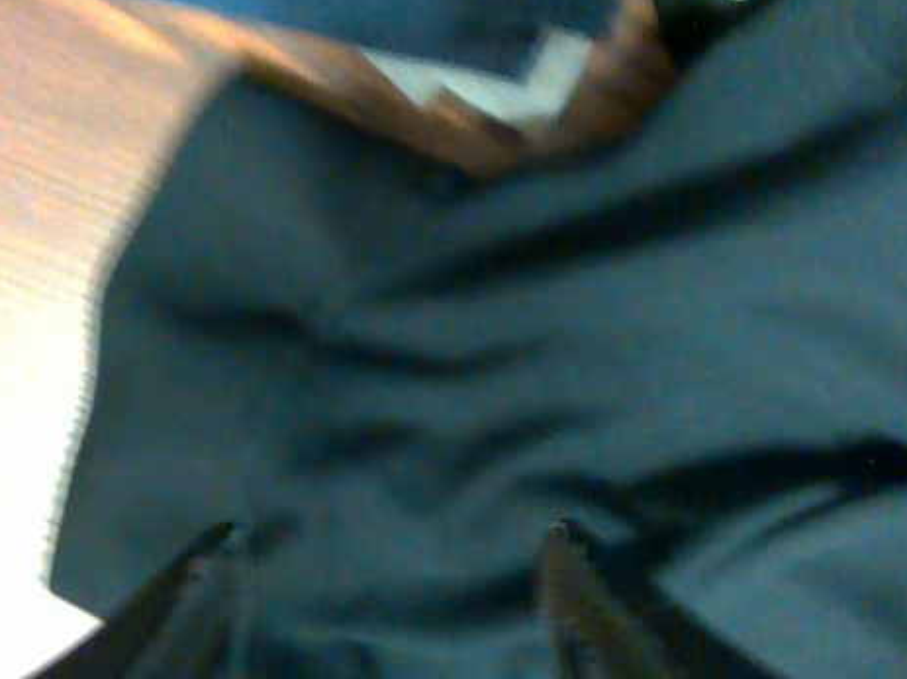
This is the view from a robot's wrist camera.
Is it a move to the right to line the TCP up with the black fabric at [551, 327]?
yes
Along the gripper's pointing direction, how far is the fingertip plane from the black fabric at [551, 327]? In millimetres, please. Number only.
121
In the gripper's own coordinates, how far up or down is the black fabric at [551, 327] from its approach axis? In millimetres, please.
down: 22
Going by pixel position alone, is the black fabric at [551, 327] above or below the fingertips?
above
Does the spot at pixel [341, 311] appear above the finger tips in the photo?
yes
